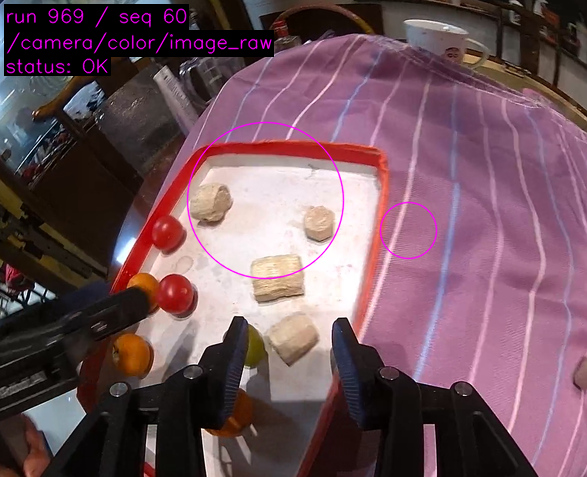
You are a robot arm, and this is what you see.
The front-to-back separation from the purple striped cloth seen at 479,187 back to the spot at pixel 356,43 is 0.09 metres.
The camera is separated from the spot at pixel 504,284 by 0.14 metres.
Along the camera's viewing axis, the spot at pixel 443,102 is 0.27 metres out.
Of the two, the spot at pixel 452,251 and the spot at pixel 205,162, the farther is the spot at pixel 205,162.
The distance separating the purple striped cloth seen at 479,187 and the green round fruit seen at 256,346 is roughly 0.23 metres.
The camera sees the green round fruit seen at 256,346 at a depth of 0.15 metres.
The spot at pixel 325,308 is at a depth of 0.17 metres.
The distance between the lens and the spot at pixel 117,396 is 0.05 metres.
